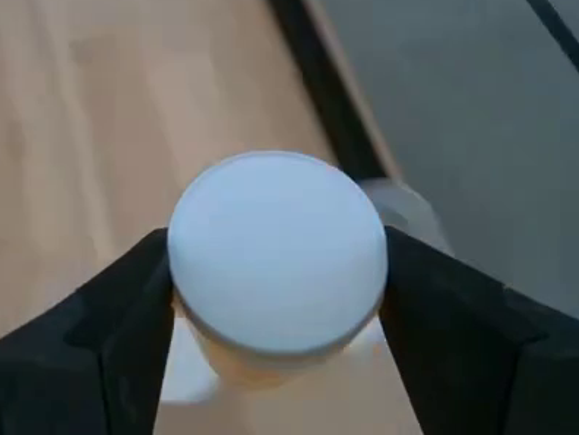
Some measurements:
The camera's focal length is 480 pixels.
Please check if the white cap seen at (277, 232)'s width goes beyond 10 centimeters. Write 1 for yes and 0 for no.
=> 0
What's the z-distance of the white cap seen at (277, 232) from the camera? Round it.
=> It's 0.09 meters away.
